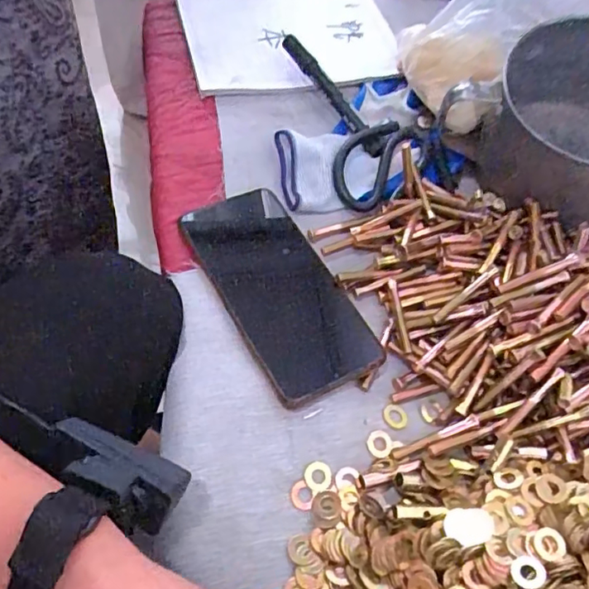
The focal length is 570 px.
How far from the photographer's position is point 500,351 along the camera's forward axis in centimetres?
36.1

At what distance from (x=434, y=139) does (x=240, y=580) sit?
13.75 inches

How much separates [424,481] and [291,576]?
0.306 feet

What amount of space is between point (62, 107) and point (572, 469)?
0.50m

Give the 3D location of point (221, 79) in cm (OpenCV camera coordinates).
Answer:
(-6.3, -18.5, 49.0)

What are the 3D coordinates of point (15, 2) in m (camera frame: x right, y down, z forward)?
(-0.205, -0.214, 0.418)

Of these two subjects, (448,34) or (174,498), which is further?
(448,34)

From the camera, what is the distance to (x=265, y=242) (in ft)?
1.32

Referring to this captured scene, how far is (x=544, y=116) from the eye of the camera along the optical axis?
47.9 centimetres

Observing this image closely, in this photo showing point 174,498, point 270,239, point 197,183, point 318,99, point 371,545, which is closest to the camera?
point 174,498

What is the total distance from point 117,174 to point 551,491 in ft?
2.85

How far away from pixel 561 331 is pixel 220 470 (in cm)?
22.9

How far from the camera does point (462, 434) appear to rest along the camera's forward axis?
1.157 feet

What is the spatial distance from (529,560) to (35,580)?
239 millimetres

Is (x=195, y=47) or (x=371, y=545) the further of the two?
(x=195, y=47)

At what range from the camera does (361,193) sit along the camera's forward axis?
0.45 metres

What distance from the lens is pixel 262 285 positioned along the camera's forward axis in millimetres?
391

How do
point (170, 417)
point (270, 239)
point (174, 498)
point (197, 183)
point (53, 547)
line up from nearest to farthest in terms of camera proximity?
point (53, 547)
point (174, 498)
point (170, 417)
point (270, 239)
point (197, 183)

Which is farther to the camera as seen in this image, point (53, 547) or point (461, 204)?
point (461, 204)

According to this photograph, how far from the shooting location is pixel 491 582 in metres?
0.30

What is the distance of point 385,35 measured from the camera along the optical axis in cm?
56.9

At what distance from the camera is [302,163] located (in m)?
0.45

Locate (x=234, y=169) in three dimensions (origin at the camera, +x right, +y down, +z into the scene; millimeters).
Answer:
(-47, -99, 450)
